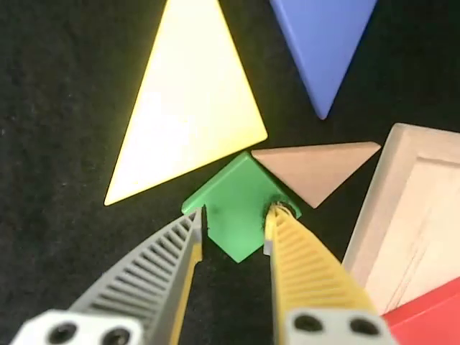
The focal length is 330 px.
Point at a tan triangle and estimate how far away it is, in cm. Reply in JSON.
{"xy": [313, 169], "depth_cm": 12.4}
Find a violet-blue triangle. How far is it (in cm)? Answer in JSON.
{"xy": [323, 42], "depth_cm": 11.0}
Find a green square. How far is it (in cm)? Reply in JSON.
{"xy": [237, 198], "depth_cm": 12.5}
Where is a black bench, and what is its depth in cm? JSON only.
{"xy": [57, 86], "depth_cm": 11.8}
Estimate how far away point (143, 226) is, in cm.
13.9
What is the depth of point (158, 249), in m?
0.10
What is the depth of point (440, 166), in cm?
13.1
